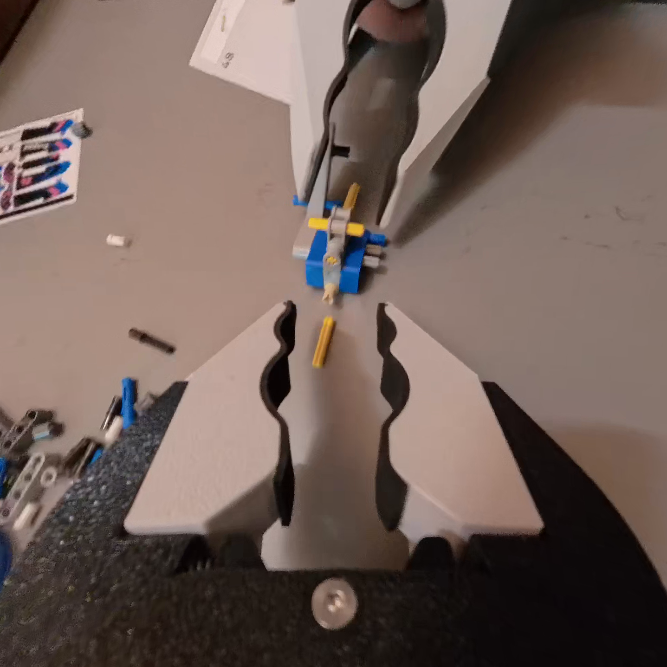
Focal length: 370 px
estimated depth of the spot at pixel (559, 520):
6.3cm
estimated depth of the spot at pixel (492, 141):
19.1cm
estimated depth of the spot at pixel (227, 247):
19.9cm
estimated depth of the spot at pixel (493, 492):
6.8cm
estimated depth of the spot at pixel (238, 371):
9.9cm
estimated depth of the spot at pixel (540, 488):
6.8cm
